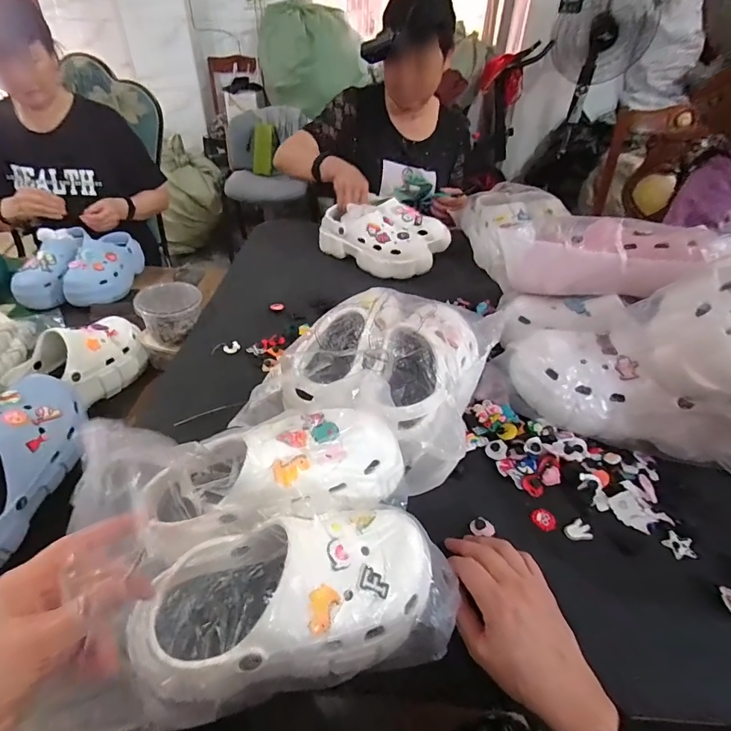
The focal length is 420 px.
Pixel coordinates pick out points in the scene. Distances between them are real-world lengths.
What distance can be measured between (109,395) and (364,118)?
890 mm

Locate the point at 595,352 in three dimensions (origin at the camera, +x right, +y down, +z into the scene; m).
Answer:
(0.284, -0.016, 0.544)

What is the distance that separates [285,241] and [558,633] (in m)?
0.900

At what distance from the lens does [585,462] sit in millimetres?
527

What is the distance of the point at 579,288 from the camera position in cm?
61.8

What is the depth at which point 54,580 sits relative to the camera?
0.814 feet

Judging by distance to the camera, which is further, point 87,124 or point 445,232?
point 87,124

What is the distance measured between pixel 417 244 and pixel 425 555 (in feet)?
2.061

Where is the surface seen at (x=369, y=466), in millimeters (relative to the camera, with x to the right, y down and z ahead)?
(2, 93, 395)

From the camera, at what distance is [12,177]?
109.0 centimetres

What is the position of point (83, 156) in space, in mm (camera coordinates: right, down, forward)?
(-775, -574, 1106)

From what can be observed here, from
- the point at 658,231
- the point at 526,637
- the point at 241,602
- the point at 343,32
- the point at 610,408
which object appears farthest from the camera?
the point at 343,32

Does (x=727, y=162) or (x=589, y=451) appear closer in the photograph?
(x=589, y=451)

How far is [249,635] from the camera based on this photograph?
0.985ft

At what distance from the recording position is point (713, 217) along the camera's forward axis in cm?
109.3

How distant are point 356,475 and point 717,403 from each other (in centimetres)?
38.5

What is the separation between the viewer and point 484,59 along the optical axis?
2342mm

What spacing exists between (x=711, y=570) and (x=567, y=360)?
24.9 cm

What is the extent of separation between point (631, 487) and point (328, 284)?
0.603 metres

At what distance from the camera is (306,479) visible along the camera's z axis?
37.2 cm

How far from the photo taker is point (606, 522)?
48.3cm

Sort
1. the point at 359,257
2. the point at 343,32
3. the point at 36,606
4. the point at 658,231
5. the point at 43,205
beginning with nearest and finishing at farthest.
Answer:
the point at 36,606 → the point at 658,231 → the point at 359,257 → the point at 43,205 → the point at 343,32

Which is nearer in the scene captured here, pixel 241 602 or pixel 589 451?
pixel 241 602
